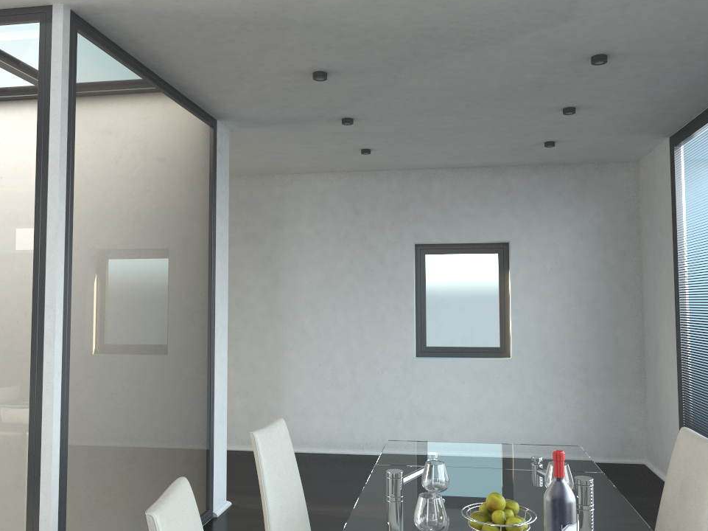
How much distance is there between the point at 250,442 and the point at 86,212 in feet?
13.0

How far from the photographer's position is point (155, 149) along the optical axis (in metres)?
3.62

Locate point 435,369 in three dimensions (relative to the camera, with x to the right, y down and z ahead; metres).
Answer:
(0.77, 0.97, 6.13)

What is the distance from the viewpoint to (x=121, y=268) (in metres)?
3.24

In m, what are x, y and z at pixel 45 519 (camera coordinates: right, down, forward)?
(-1.25, 1.03, 2.65)

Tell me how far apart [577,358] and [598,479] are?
353 cm

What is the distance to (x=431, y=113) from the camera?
4.41 m

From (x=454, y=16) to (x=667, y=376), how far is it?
3667 mm

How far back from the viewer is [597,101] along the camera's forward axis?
4.15 meters

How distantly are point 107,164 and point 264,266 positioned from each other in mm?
3389

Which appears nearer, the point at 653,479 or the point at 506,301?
the point at 653,479

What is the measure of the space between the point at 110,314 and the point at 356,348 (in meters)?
3.40

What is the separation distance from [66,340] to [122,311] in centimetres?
49

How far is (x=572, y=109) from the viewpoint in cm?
426

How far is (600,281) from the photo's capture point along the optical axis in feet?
19.5

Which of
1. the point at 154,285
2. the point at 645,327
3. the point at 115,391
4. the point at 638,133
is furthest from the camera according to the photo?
the point at 645,327

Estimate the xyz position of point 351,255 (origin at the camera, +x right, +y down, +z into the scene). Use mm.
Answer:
(-29, -96, 6319)

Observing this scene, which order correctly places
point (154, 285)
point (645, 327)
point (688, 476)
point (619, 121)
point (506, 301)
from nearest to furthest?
1. point (688, 476)
2. point (154, 285)
3. point (619, 121)
4. point (645, 327)
5. point (506, 301)

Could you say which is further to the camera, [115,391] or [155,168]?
[155,168]

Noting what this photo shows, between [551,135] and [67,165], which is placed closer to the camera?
[67,165]

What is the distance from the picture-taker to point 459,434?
6.07 metres

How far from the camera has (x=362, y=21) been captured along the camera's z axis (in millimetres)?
2946

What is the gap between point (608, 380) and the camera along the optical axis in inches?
232
